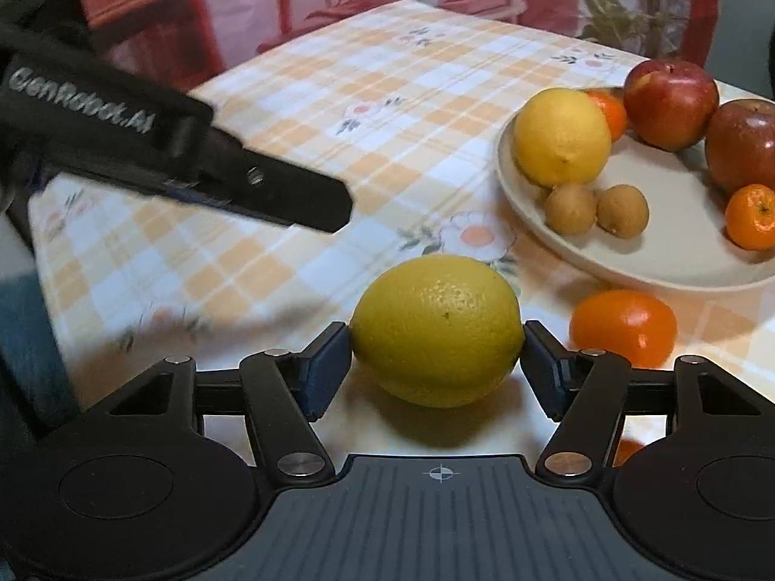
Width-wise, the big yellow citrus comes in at 5.1 cm.
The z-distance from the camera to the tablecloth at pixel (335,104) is 37.3 cm.
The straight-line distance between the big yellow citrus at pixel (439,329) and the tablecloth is 29.8 cm.
